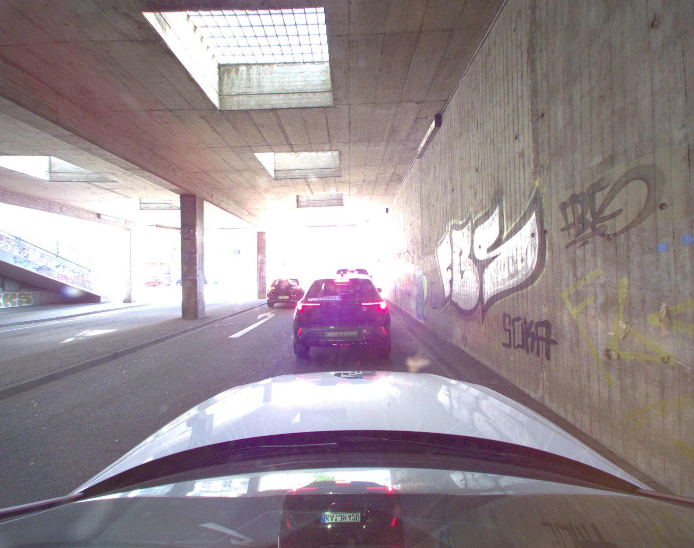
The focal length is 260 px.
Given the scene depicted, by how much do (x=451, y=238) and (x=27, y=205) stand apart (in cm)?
1642

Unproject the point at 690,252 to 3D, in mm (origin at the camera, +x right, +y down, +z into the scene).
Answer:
(2040, -118, 1563)

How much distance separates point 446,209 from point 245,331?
583 centimetres

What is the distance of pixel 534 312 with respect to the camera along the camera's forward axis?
2.90m

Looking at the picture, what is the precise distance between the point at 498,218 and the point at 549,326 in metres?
1.56

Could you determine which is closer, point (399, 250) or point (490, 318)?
point (490, 318)

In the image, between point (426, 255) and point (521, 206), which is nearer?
point (521, 206)

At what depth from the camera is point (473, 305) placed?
4363 millimetres

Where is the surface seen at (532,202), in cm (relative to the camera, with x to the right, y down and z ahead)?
(201, -77, 289)

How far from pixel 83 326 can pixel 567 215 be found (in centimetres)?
1251

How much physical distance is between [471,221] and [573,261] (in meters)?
2.10

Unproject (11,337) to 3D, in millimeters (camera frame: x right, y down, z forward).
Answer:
(-9276, 1735, 7072)

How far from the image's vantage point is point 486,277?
3.92 m

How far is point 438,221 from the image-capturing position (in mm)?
5935

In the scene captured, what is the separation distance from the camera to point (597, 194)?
2140 mm

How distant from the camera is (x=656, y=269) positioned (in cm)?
175

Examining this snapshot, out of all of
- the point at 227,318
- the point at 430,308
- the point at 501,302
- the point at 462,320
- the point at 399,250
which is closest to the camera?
the point at 501,302

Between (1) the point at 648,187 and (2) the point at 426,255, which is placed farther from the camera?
(2) the point at 426,255

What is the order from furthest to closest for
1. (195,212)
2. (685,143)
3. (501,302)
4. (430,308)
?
(195,212)
(430,308)
(501,302)
(685,143)

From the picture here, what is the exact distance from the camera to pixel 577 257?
2340mm

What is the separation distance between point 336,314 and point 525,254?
110 inches

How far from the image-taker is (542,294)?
2.77 metres

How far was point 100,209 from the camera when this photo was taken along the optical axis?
12.7 metres
